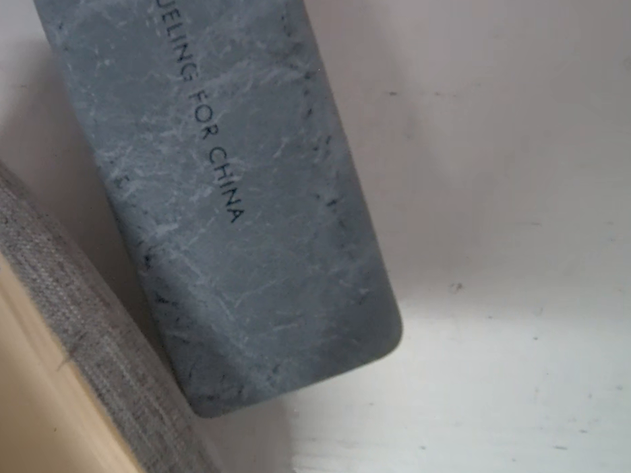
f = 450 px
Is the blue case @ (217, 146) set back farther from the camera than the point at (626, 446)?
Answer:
no
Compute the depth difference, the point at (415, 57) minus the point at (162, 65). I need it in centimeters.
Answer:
3.9 centimeters
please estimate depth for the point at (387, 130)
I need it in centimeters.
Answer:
15.5 centimeters
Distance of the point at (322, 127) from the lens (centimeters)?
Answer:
12.1 centimeters
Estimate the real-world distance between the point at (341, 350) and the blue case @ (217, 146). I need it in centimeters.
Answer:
6.1 centimeters
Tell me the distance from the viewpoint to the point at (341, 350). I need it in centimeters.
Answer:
12.6 centimeters
